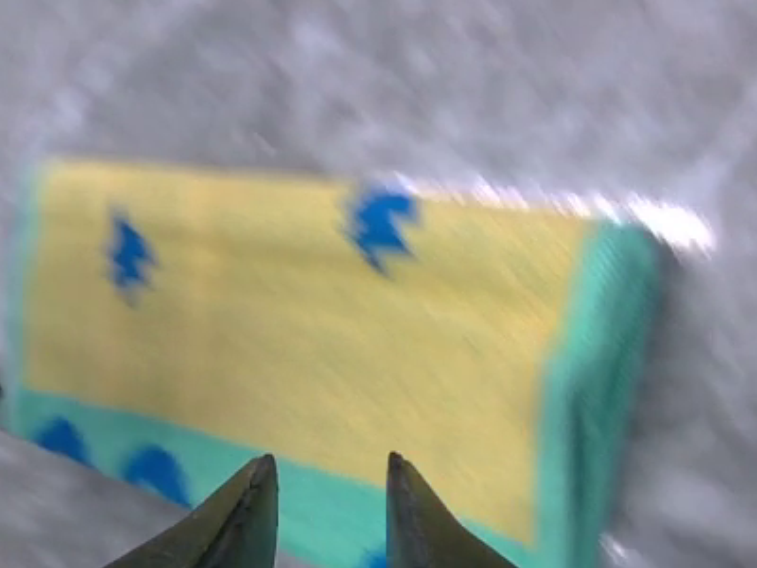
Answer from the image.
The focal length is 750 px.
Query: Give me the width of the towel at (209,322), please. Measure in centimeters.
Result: approximately 12.2 cm
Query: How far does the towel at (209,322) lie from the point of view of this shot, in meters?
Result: approximately 0.262 m
